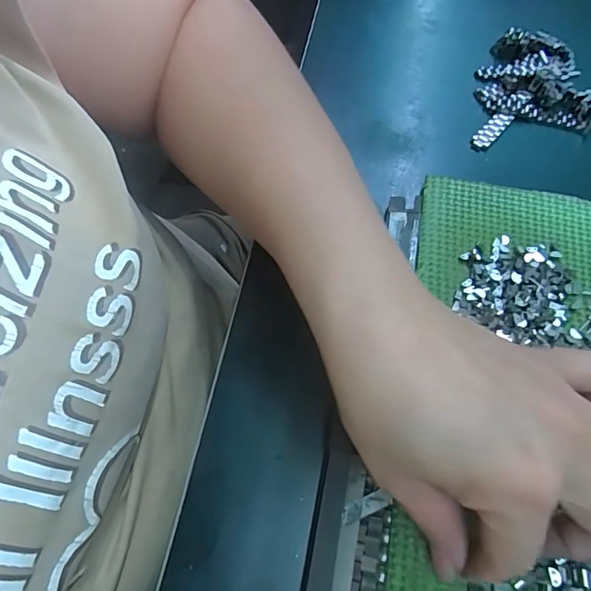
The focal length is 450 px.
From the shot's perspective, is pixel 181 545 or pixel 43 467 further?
pixel 181 545

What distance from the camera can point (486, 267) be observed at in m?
0.25

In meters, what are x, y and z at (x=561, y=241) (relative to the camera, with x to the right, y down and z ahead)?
(0.157, -0.031, 0.262)

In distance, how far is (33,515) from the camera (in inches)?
5.53

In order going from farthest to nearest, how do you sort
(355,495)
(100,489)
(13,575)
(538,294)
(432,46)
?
(432,46)
(538,294)
(355,495)
(100,489)
(13,575)

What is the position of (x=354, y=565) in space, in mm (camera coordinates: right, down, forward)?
(24, 111, 179)

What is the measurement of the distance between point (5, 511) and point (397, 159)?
0.917 feet

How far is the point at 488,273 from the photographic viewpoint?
246 mm

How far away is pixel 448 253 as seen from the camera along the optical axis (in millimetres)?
259

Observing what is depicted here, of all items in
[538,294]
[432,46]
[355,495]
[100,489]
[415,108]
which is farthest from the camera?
[432,46]

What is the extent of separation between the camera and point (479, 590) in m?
0.18

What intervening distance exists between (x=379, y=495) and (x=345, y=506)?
1.6 centimetres

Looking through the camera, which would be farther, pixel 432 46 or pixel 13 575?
pixel 432 46

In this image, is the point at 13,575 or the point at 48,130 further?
the point at 48,130

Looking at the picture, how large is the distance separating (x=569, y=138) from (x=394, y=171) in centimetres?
13.5

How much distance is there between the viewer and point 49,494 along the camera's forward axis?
0.14m

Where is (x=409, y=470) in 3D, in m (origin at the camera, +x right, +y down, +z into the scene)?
(0.039, 0.060, 0.151)

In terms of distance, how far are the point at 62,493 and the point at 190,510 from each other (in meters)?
0.07

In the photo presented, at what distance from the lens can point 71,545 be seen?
154 mm

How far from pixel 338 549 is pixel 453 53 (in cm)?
36.1

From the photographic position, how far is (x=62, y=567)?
0.498 ft

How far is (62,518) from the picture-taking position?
150mm

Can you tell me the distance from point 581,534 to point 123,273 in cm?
19.1
